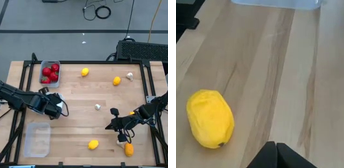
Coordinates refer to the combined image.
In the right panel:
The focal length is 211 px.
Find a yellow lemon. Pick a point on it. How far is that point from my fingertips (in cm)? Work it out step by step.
Where the fingertips would meet: at (278, 150), depth ≈ 10.9 cm
Yellow lemon: at (209, 118), depth ≈ 21.3 cm
Ahead = object depth - fingertip depth = 21.3 - 10.9 = 10.4 cm
Right of the fingertips ≈ -6.0 cm
Down from the fingertips ≈ -1.4 cm
Straight-line distance = sqrt(ahead^2 + right^2 + down^2) = sqrt(10.4^2 + (-6.0)^2 + (-1.4)^2) = 12.1 cm
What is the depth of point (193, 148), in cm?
24.1
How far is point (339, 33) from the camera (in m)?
0.350
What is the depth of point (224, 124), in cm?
21.8
